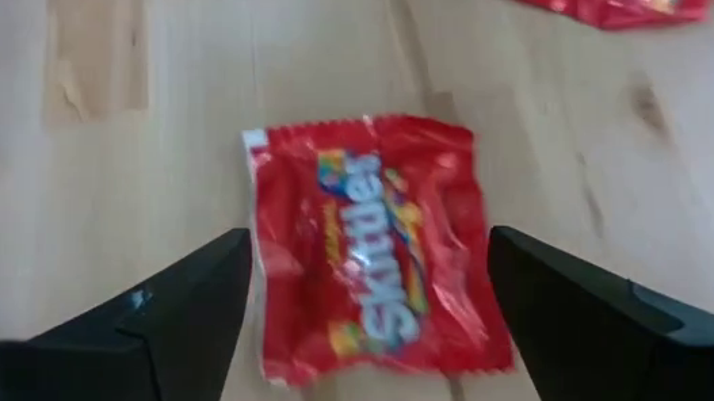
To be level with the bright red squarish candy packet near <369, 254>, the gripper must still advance 2.7 centimetres.
